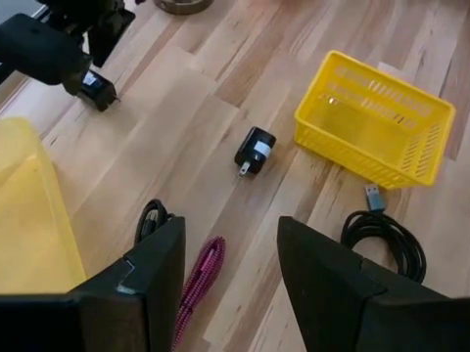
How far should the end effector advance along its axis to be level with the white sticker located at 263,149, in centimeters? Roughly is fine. 24
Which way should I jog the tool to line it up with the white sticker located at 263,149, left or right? right
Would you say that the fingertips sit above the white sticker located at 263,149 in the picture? no
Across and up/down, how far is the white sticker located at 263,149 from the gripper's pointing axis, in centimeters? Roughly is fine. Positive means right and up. (5, -3)
